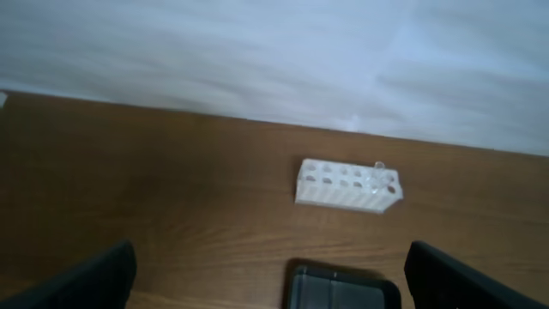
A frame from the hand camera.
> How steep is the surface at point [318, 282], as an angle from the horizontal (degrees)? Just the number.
4
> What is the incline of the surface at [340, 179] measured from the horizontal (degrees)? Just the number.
11
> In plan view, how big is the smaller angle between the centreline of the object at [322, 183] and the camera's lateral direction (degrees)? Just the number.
7
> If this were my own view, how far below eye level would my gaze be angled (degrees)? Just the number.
60
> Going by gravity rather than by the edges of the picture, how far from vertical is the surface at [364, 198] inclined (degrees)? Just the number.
3
